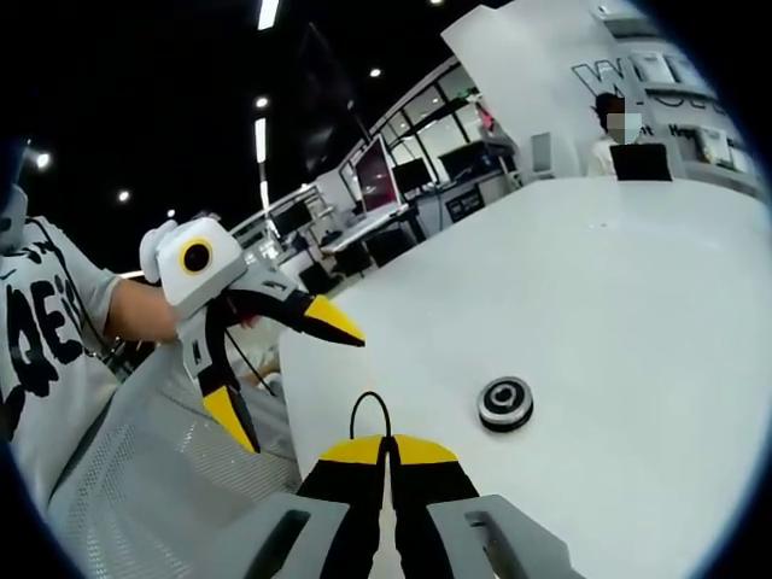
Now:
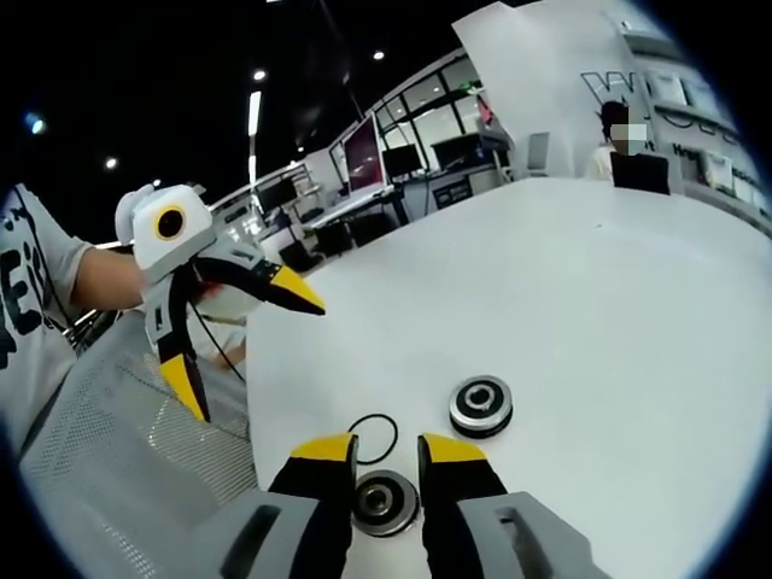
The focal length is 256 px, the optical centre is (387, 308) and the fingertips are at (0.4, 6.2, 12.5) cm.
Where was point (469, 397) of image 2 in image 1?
[495, 396]
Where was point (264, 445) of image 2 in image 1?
[308, 459]
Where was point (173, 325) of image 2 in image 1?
[212, 358]
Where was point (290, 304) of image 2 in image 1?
[328, 336]
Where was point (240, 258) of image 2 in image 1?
[273, 289]
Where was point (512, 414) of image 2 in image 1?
[532, 409]
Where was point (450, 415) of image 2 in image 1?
[479, 413]
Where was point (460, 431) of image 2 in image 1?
[487, 426]
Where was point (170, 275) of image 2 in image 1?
[203, 309]
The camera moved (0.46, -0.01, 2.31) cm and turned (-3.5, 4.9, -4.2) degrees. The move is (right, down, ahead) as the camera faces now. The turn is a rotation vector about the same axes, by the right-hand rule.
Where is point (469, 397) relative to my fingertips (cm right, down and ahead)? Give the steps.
Same point in image 1: (495, 396)
Lens distortion: too large to triangulate
Estimated depth ≈ 15.2 cm
Right of the camera ≈ 5.3 cm
Down from the camera ≈ 5.7 cm
From the fingertips = (right, down, depth) − fingertips = (5.3, 5.7, 15.2) − (0.4, 6.2, 12.5) = (4.9, -0.5, 2.7) cm
Between the fingers? no
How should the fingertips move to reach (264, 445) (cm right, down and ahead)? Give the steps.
Same point in image 1: (308, 459)
Lens distortion: too large to triangulate
Estimated depth ≈ 19.1 cm
Right of the camera ≈ -11.3 cm
Down from the camera ≈ 12.6 cm
From the fingertips = (right, down, depth) − fingertips = (-11.3, 12.6, 19.1) − (0.4, 6.2, 12.5) = (-11.7, 6.4, 6.6) cm
Between the fingers? no
